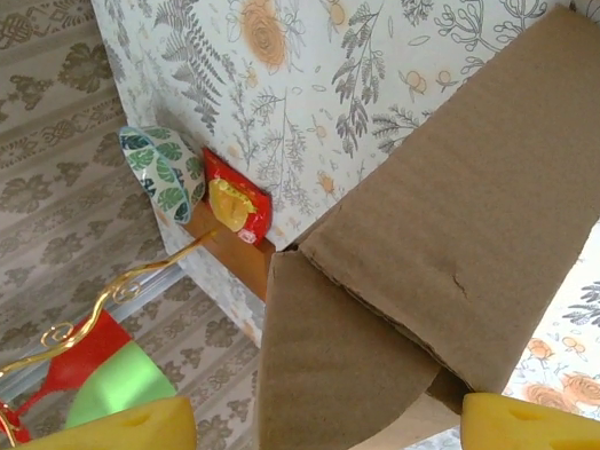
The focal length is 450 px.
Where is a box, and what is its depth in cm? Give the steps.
Location: (407, 306)
Opposite edges: (366, 180), (521, 351)
Apparent size = √((521 - 366)² + (351 - 180)²) = 231 px
Real size ≈ 5.6 cm
Distance from the camera = focal length × real size / apparent size = 450 × 5.6 / 231 = 10.9 cm
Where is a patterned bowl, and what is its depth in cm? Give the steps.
Location: (159, 149)
Opposite edges: (142, 128), (194, 206)
Apparent size = √((194 - 142)² + (206 - 128)²) = 94 px
Real size ≈ 9.4 cm
Distance from the camera = focal length × real size / apparent size = 450 × 9.4 / 94 = 45.0 cm
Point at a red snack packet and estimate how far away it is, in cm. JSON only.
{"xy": [242, 206], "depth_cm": 47.5}
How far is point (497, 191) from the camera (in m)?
0.122
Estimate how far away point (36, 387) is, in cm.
82.0
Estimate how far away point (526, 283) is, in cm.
11.0
